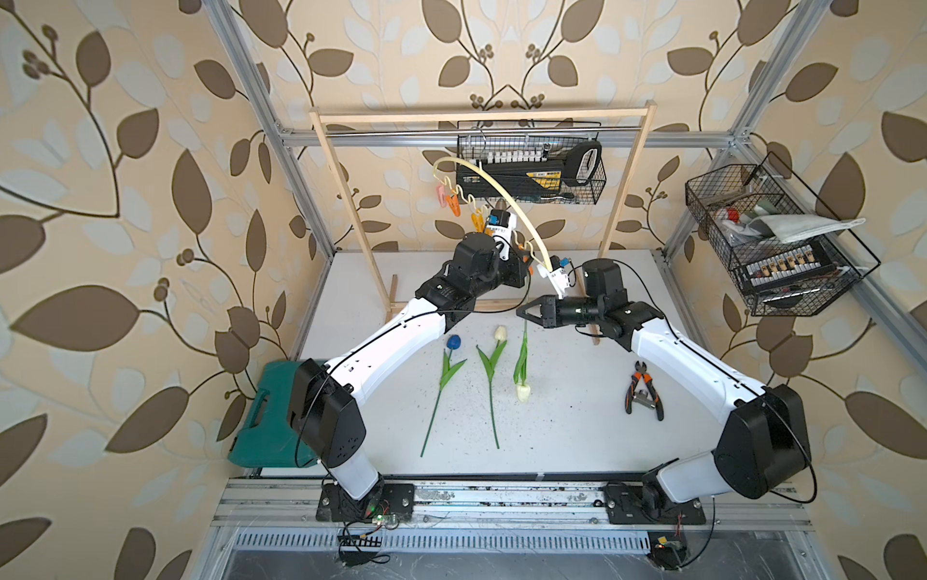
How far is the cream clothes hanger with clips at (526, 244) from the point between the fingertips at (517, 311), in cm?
15.8
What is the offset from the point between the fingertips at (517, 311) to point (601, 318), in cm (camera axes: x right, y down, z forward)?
13.5, 0.2, -14.6
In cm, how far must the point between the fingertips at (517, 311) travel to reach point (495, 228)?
20.6
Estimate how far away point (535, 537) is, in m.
0.721
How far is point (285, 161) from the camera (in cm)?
97.3
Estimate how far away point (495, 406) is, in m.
0.891
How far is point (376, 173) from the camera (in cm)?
104.6
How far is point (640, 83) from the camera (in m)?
0.840
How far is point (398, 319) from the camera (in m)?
0.531
